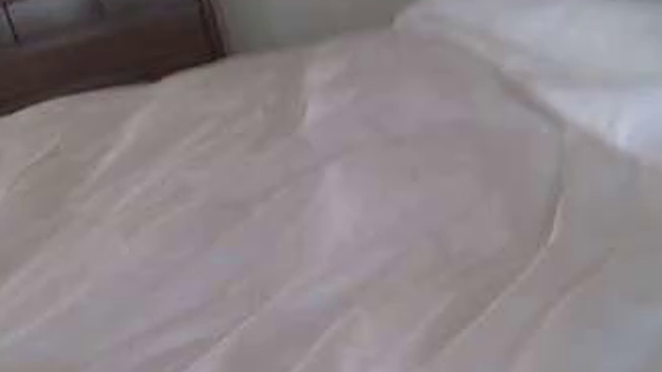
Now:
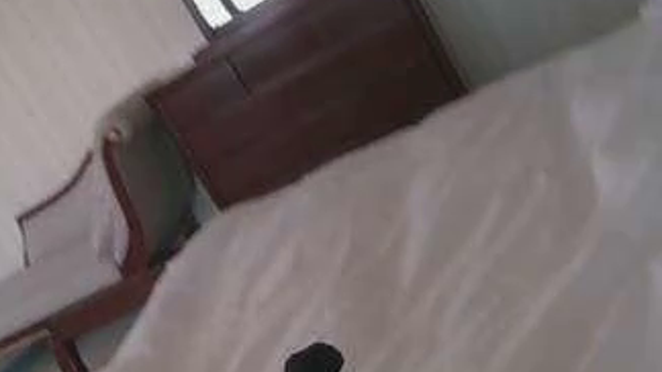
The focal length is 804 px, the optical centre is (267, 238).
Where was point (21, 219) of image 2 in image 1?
out of view
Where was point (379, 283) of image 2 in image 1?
[67, 176]
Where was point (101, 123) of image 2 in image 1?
out of view
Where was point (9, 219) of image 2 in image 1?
out of view
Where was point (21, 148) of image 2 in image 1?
out of view
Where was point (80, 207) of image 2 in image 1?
out of view
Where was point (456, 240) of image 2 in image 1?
[158, 149]
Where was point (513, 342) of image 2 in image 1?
[173, 216]
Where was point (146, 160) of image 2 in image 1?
out of view
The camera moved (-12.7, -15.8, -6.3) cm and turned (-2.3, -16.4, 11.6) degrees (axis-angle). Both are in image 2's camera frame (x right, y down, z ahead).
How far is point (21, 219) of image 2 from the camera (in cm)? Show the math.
Match in image 1: out of view, so can't triangulate
Depth ~ 417.4 cm
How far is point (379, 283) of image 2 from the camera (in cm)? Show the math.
Match in image 1: (67, 176)
Lens distortion: small
Corrected for the turn = (67, 176) rotated by (2.3, 16.4, -11.6) degrees = (288, 163)
Parallax in y = 163 - 283 = -120 px
Pixels from centre = 163 - 238 = -75 px
Depth = (focal length * move down - pixels from centre * move ahead) / parallax = (804 * (-15.8) - (-75) * (-6.3)) / (-120) = (-12703.2 - 472.5) / (-120) = -13175.7 / (-120) = 109.8 cm
